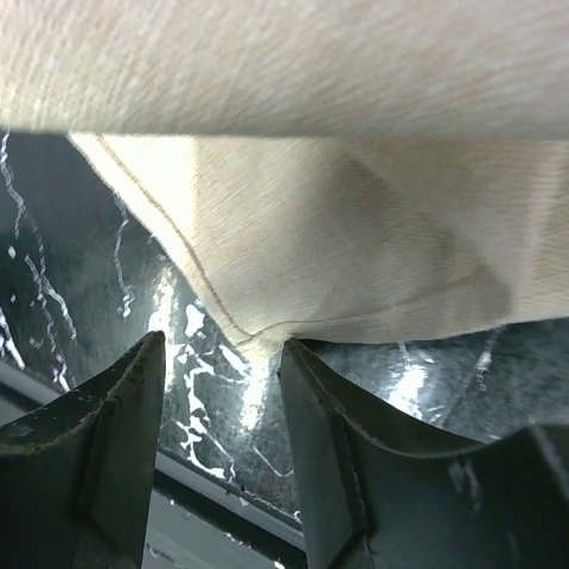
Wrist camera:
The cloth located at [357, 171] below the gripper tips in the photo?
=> No.
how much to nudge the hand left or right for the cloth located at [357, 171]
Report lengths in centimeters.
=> Roughly 3.4 cm to the right for the cloth.
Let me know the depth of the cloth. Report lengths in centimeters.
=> 11.2 cm, roughly.
